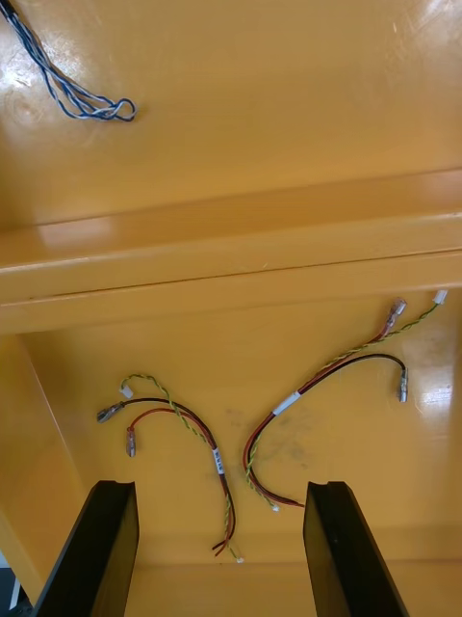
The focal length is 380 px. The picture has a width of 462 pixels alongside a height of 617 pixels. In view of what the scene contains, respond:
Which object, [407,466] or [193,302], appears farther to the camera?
[407,466]

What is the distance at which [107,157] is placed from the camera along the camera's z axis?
191 mm

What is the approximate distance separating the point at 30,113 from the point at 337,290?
0.169 metres

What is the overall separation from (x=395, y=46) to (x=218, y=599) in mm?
389

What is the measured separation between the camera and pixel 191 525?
0.306 m

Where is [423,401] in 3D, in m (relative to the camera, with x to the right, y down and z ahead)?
(0.129, 0.060, 0.242)

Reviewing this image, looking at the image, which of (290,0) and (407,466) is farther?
(407,466)

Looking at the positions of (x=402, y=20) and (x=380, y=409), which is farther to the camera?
(x=380, y=409)

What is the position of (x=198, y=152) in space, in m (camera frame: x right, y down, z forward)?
(-0.012, -0.077, 0.187)

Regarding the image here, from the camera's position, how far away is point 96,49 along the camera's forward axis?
171 millimetres

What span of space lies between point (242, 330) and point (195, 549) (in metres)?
0.215

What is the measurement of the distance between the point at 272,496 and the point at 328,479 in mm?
44

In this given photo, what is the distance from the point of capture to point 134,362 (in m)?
0.242

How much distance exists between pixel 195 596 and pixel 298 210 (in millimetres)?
323

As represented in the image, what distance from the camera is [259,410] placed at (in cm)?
25.2

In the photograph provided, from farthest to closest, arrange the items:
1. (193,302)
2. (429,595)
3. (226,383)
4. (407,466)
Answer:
(429,595), (407,466), (226,383), (193,302)

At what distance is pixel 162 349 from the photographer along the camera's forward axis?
23.7cm

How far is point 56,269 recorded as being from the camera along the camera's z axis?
0.494 feet

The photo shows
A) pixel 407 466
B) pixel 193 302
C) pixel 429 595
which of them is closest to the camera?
pixel 193 302

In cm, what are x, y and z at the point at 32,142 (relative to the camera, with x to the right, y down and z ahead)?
(-9.6, -8.4, 19.0)

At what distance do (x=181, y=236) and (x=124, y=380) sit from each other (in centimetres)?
13.0

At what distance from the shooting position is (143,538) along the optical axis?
1.042 feet

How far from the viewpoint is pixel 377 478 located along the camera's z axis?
27.3cm
